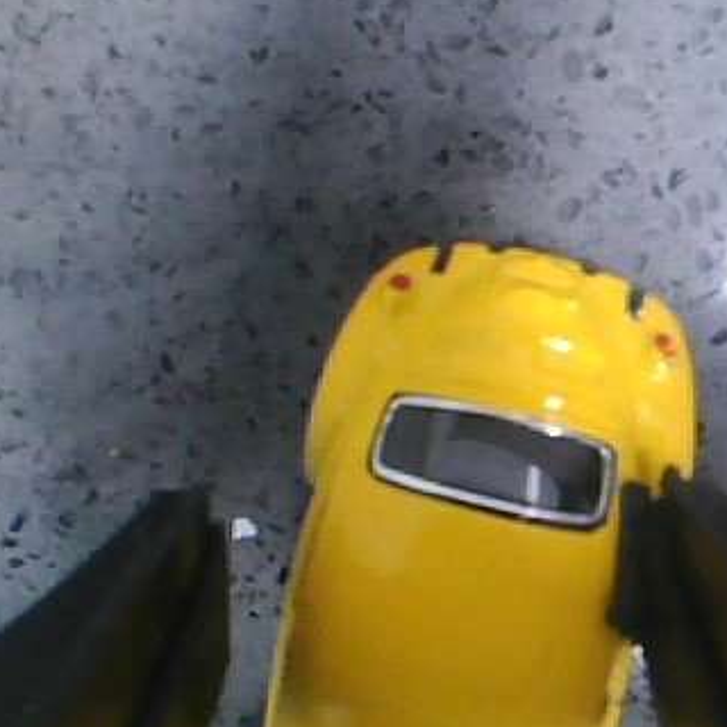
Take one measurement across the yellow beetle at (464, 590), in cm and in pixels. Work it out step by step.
Physical size ~ 3.3 cm
Edge pixels: (297, 556), (604, 620)
Size in pixels = sqrt((604 - 297)**2 + (620 - 556)**2) = 314 px
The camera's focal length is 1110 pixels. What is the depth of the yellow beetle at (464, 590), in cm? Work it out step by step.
Depth = focal length * physical size / size in pixels = 1110 * 3.3 / 314 = 11.7 cm
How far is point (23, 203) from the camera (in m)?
0.158
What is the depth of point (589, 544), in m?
0.116
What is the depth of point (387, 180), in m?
0.150
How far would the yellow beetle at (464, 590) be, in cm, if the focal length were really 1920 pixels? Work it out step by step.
Depth = focal length * physical size / size in pixels = 1920 * 3.3 / 314 = 20.2 cm
